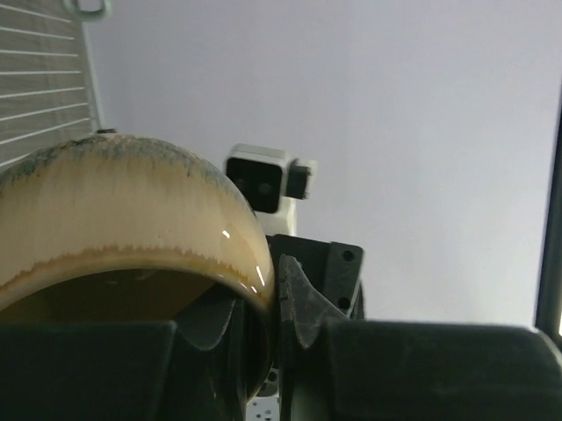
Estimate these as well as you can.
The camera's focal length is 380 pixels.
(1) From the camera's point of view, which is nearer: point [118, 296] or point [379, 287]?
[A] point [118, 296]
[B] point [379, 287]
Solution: [A] point [118, 296]
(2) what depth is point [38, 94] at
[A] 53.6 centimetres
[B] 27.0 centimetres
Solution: [A] 53.6 centimetres
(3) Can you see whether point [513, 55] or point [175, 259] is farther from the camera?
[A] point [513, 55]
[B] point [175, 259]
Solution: [A] point [513, 55]
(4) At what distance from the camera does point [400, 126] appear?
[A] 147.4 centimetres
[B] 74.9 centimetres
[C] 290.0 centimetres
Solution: [B] 74.9 centimetres
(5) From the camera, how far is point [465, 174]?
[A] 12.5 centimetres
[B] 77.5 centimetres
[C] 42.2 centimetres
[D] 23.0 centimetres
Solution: [B] 77.5 centimetres
